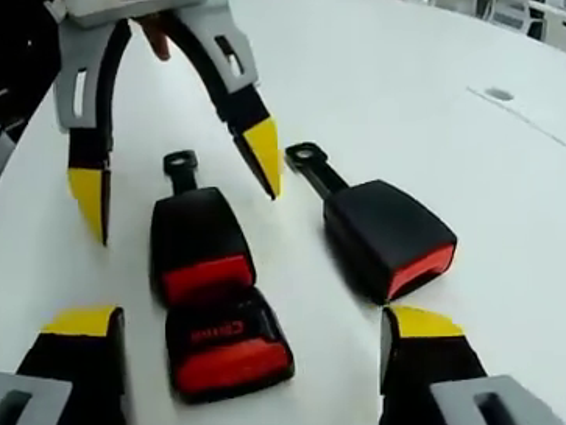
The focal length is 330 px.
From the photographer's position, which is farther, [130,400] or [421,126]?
[421,126]

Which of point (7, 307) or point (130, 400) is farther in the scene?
point (7, 307)

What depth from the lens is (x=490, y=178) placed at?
9.42 inches

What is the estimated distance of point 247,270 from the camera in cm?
16.2

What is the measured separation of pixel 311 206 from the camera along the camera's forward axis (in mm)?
229

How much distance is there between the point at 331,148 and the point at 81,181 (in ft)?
0.661

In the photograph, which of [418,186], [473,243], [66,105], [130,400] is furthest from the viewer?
[418,186]

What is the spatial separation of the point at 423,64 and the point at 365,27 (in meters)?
0.276

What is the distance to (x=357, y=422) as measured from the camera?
0.399 feet

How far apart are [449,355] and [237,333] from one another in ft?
0.274

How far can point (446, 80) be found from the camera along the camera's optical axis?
1.339 feet

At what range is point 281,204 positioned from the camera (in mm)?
231

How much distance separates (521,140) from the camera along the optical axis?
281 millimetres

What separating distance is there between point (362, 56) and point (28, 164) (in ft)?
1.662

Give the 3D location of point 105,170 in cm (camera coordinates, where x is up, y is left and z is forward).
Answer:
(2.3, 10.3, 17.1)

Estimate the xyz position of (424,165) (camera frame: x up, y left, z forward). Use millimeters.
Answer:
(35, -119, 257)

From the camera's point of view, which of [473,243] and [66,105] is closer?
[66,105]

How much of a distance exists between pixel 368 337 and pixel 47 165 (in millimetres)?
338

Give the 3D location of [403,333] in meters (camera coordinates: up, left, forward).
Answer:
(-0.038, -0.038, 0.093)

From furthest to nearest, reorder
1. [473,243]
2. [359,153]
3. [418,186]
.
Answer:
[359,153] > [418,186] > [473,243]

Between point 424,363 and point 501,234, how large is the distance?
0.541ft

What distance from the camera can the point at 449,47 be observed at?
0.539 metres

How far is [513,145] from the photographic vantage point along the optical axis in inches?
10.82
